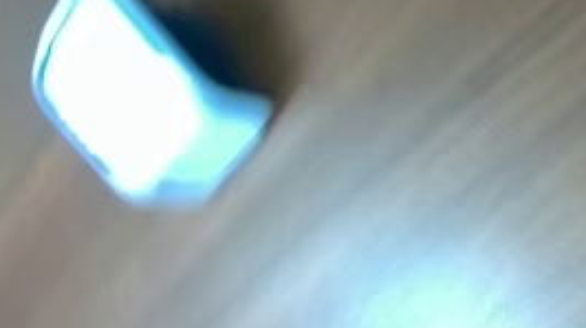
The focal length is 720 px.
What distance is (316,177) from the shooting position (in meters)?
0.446

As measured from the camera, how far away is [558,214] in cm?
33.2

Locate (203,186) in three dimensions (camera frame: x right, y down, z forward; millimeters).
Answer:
(-56, 14, 501)

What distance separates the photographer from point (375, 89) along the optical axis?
1.342 ft

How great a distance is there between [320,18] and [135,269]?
0.258 meters

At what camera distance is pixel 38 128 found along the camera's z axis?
0.648 meters

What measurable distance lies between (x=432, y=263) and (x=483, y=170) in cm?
6.1

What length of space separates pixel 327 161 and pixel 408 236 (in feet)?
0.237

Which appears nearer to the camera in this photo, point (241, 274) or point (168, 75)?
point (168, 75)

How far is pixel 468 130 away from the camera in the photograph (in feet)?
1.203

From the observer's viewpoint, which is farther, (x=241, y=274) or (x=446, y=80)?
(x=241, y=274)

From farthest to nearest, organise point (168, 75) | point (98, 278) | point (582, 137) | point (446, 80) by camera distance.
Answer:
point (98, 278), point (168, 75), point (446, 80), point (582, 137)

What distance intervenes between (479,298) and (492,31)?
139 mm

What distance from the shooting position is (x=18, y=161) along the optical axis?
0.677m

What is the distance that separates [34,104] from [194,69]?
19.8 cm

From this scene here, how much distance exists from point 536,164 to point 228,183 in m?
0.229

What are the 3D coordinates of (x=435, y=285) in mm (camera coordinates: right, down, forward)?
(78, 66, 386)

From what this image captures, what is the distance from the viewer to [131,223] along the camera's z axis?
0.583 meters

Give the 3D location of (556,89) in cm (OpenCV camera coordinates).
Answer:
(12.8, -3.6, 33.0)

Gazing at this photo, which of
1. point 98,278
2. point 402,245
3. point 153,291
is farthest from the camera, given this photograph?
point 98,278

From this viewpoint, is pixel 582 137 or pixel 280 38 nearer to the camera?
pixel 582 137

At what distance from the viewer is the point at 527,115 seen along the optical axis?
34.2 centimetres

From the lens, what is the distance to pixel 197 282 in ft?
1.739
